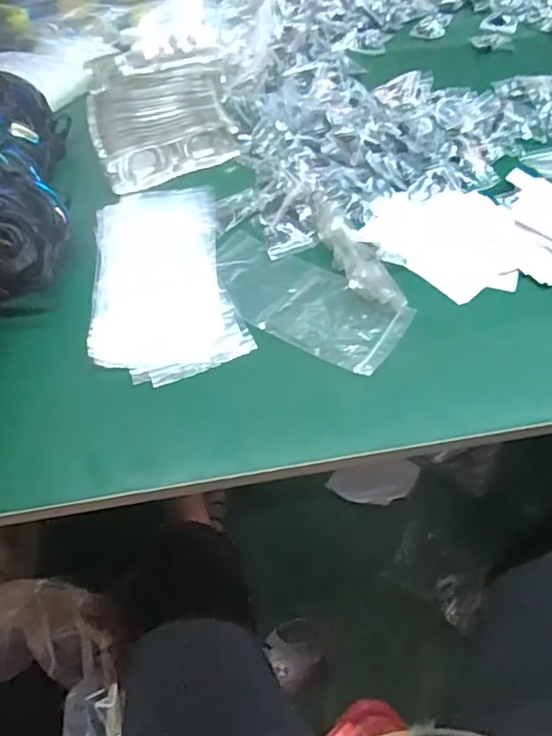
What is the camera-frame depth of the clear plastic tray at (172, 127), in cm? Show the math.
Edges: (88, 127), (233, 127)
Physical size across the view ≈ 17.4 cm
Size in pixels = 233 − 88 = 145 px
Focal length ≈ 580 px
Distance = focal length × physical size / size in pixels = 580 × 17.4 / 145 = 69.6 cm
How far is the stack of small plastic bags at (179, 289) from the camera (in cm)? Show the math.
Edges: (169, 190), (169, 384)
Physical size across the view ≈ 19.1 cm
Size in pixels = 384 − 190 = 194 px
Distance = focal length × physical size / size in pixels = 580 × 19.1 / 194 = 57.1 cm
